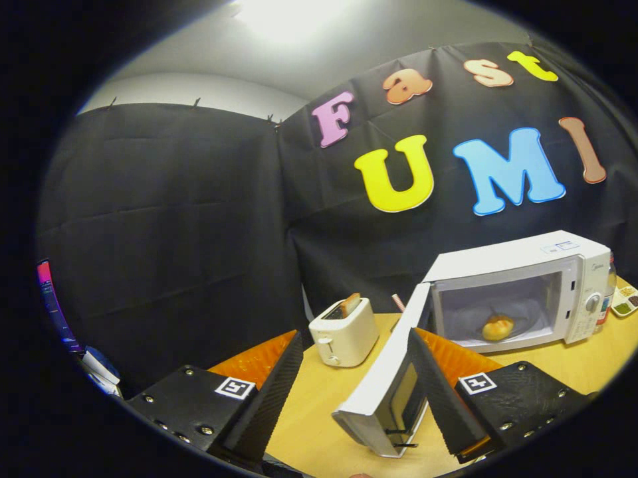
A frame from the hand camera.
The spot at pixel (325, 359) — depth? Roughly is fine. Use a full sentence.
Answer:
Measured from the camera, the spot at pixel (325, 359) is 20 in away.
What distance separates the spot at pixel (276, 181) from the camera? Roughly is fine. Use a full sentence.
Answer:
From the lens, the spot at pixel (276, 181) is about 42 in away.
How far is the spot at pixel (323, 306) away from the spot at pixel (276, 181)? Roughly is fine. Use a full sentence.
Answer:
The real-world distance between the spot at pixel (323, 306) and the spot at pixel (276, 181) is approximately 30 in.
What's the z-distance of the spot at pixel (250, 273) from the camera? Roughly is fine. Use a full sentence.
Answer:
The estimated depth of the spot at pixel (250, 273) from the camera is 35 in.
I want the one farther from the camera, the spot at pixel (291, 269) or the spot at pixel (207, 366). Use a full sentence.
Answer:
Measured from the camera, the farther of the spot at pixel (291, 269) and the spot at pixel (207, 366) is the spot at pixel (291, 269).
distance from camera to the spot at pixel (365, 115)? Roughly is fine. Use a full sentence.
Answer:
The spot at pixel (365, 115) sits 32 in from the camera.
Give me the range from the camera to the spot at pixel (323, 306). Roughly is fine. Use a full sentence.
Answer:
As far as I can tell, the spot at pixel (323, 306) is 41 in from the camera.
how far is it the spot at pixel (325, 359) to the spot at pixel (365, 115)
Roughly is fine. Use a full sentence.
Answer:
From the spot at pixel (325, 359) to the spot at pixel (365, 115) it is 42 in.
